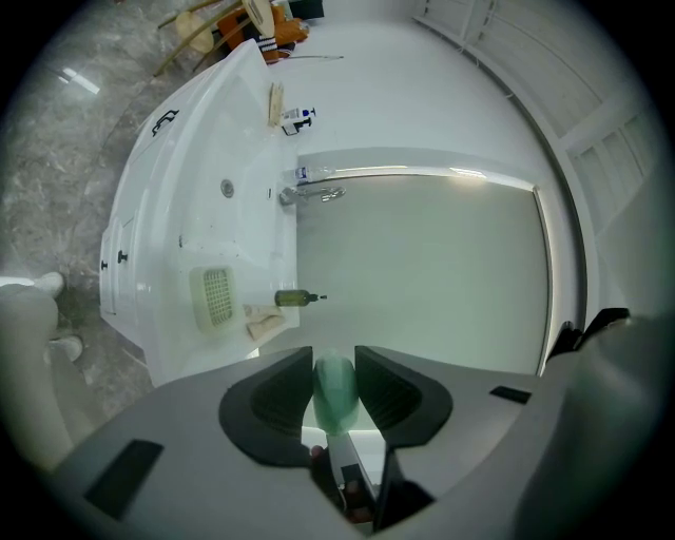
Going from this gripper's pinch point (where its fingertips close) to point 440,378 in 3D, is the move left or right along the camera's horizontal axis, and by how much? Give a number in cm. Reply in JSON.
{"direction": "right", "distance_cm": 3.8}

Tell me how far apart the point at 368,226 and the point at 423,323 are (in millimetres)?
582

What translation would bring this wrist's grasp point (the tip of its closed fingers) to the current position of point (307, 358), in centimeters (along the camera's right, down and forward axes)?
(-2.7, 0.5, -1.4)

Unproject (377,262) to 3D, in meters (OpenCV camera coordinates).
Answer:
(0.208, -0.038, 0.792)

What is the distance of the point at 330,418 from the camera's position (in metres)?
0.081

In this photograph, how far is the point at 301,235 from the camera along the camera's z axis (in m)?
0.848

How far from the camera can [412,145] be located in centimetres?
61.5

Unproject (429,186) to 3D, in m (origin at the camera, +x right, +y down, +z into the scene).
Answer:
(0.543, -0.485, 0.783)

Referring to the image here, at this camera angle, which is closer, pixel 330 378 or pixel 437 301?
pixel 330 378

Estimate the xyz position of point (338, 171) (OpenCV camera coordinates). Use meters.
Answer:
(0.012, -0.558, 0.819)

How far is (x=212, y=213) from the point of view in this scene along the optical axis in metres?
0.287

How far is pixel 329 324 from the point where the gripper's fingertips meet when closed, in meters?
0.725

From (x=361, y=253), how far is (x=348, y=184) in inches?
16.20

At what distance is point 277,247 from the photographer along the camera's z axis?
0.564 meters

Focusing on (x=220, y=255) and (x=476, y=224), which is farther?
(x=476, y=224)

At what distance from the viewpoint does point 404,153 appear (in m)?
0.661

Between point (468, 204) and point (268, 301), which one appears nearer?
point (268, 301)

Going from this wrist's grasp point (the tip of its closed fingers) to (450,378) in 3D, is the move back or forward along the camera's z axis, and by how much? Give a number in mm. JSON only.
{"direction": "back", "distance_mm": 58}

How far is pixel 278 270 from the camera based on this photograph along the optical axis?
1.896 feet

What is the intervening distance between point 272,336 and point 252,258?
0.253m

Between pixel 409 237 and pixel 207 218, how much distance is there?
0.830 meters

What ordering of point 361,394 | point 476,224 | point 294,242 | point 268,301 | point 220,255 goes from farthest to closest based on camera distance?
point 476,224
point 294,242
point 268,301
point 220,255
point 361,394

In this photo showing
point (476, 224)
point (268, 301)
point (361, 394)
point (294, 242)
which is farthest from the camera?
point (476, 224)

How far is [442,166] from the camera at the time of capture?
0.720 metres

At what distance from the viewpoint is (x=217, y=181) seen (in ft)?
0.968

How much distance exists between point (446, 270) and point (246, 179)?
95.9 centimetres

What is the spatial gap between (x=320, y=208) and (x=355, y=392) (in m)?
0.873
